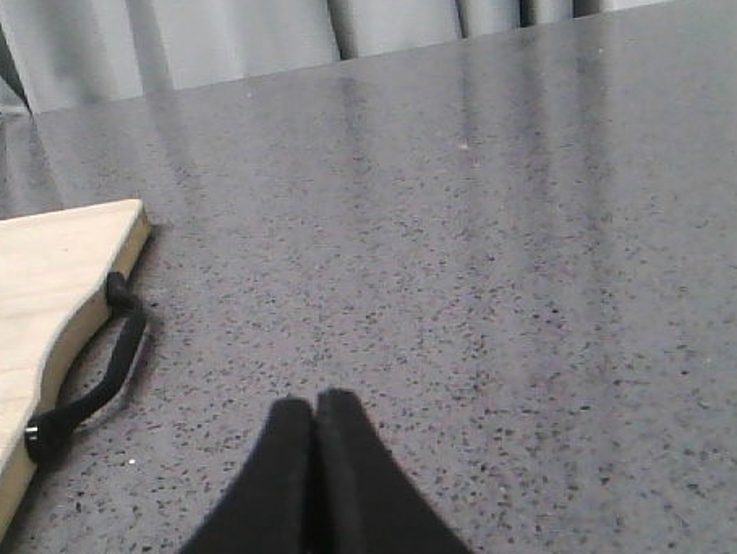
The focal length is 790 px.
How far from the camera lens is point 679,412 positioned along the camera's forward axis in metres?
0.24

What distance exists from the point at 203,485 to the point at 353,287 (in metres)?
0.12

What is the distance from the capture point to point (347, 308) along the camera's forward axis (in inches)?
12.58

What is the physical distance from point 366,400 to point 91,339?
13.3 cm

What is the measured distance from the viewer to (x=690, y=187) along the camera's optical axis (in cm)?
37.1

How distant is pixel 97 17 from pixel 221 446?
1.878 ft

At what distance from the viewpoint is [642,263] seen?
31.8 cm

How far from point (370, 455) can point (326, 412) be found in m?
0.01

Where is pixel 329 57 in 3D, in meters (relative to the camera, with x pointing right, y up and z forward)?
(-0.035, 0.200, 0.713)

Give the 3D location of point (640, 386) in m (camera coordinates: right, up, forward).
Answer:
(0.083, -0.033, 0.252)

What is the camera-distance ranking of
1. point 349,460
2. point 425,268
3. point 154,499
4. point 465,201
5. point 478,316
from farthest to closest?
point 465,201 → point 425,268 → point 478,316 → point 154,499 → point 349,460

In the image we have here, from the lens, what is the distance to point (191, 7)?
2.327 ft

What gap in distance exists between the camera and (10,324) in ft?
1.03

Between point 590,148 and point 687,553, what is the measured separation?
27.4cm

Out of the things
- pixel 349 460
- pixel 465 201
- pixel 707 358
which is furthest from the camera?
pixel 465 201

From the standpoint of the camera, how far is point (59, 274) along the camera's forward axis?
1.143ft

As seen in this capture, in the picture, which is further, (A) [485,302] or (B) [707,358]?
(A) [485,302]

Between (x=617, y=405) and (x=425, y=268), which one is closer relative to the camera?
(x=617, y=405)

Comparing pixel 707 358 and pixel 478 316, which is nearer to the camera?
pixel 707 358

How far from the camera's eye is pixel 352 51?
0.72 m

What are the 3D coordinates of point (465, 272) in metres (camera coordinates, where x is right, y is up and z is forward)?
(0.040, 0.002, 0.331)

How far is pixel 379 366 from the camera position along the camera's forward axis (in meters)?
0.28
